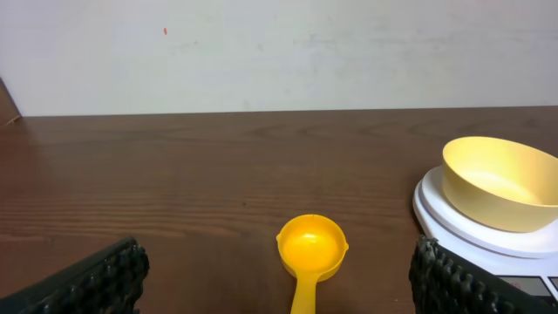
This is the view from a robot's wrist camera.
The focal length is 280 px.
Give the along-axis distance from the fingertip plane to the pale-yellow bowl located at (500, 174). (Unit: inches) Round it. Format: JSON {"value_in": 8}
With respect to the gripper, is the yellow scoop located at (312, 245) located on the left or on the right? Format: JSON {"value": "right"}
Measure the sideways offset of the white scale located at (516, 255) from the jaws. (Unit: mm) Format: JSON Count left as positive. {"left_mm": -219}
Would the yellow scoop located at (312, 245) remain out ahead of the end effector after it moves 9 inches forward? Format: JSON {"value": false}
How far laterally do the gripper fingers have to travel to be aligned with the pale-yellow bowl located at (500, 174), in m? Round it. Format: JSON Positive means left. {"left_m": -0.26}
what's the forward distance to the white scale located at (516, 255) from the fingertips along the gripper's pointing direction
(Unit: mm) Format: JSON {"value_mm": 123}
